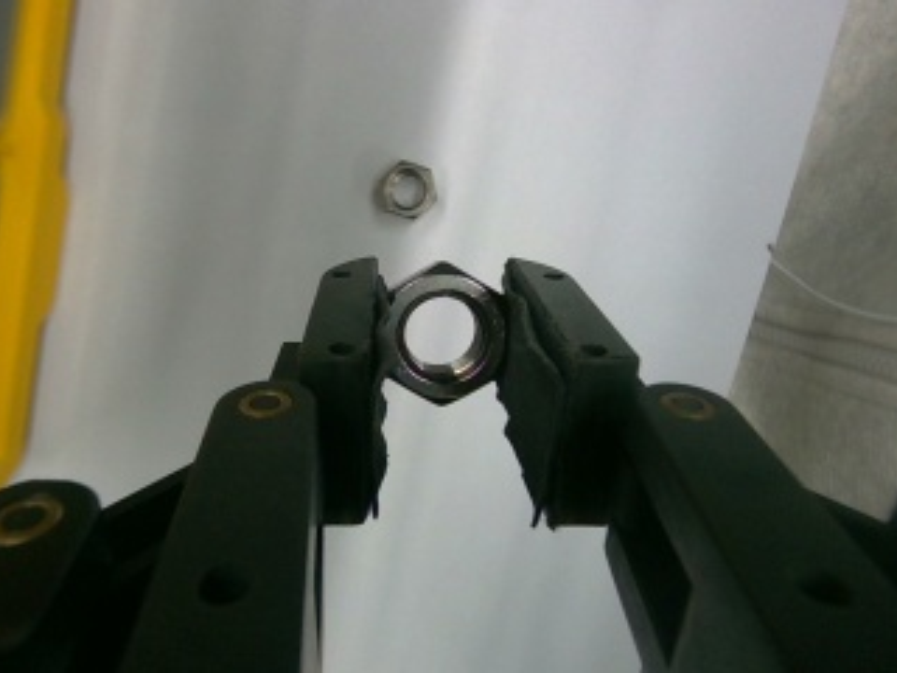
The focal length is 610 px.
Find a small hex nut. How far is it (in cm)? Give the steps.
Pixel: (407, 183)
Edge pixels: (402, 213), (415, 164)
Size in pixels = √((415 - 402)² + (213 - 164)²) = 51 px
Physical size ≈ 2.0 cm
Depth = focal length · physical size / size in pixels = 610 · 2.0 / 51 = 23.9 cm
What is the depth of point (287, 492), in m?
0.06
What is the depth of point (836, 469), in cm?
24.9
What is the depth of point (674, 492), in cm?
6.5
